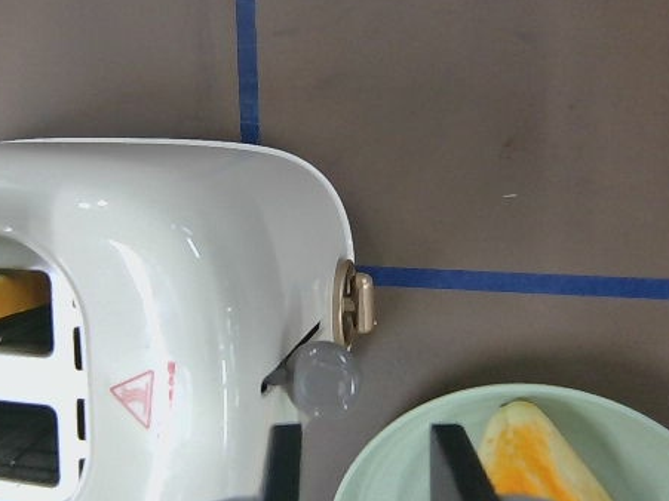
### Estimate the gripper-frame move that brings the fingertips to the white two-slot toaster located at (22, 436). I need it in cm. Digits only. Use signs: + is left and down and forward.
(+11.4, +2.4, +7.7)

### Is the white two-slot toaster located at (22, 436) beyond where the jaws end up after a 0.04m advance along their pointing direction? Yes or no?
Yes.

